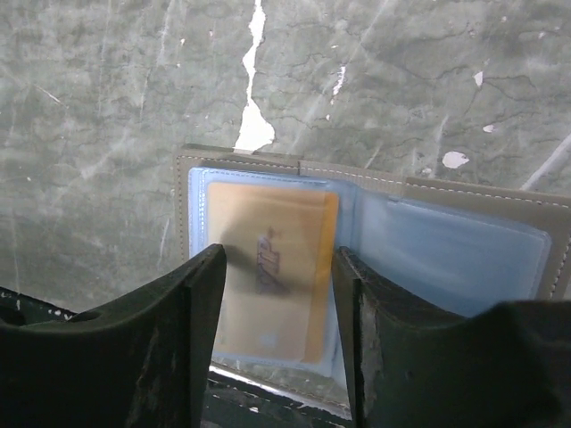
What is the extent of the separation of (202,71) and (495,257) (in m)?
0.136

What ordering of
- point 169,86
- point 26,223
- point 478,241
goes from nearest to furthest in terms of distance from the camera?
1. point 478,241
2. point 169,86
3. point 26,223

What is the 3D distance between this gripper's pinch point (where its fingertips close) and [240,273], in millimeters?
24

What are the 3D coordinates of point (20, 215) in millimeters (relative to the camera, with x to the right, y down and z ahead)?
(-159, 2, 202)

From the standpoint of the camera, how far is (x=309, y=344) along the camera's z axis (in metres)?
0.163

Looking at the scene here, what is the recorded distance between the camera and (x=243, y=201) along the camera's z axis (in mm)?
147

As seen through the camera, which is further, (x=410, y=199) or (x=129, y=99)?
(x=129, y=99)

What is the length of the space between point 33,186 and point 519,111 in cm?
23.5

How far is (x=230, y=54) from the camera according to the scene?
14.1 centimetres

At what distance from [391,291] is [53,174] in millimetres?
184

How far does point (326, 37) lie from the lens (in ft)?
0.426

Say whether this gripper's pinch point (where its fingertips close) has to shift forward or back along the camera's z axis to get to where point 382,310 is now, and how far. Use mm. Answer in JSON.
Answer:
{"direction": "back", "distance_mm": 72}

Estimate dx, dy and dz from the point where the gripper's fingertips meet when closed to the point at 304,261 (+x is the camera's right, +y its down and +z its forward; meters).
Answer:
(0.008, 0.004, 0.000)

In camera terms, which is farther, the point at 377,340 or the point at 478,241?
the point at 478,241

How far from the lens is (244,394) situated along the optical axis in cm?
19.6

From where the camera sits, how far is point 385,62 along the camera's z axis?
0.417 ft

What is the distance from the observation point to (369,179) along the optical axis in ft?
0.454

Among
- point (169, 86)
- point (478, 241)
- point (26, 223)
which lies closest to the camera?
point (478, 241)

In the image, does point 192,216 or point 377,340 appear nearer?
point 377,340

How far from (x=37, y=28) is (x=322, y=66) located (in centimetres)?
13.6

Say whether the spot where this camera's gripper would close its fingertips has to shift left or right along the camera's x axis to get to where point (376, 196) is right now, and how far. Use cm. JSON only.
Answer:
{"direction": "right", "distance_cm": 3.6}

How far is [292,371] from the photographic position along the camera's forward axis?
0.182 meters

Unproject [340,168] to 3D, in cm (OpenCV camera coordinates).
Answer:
(1.9, -1.8, 14.2)

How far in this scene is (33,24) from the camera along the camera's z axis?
0.530ft

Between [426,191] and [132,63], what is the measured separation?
137mm

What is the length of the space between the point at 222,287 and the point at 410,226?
77mm

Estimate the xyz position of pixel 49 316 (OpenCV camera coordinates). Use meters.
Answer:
(-0.154, 0.067, 0.220)
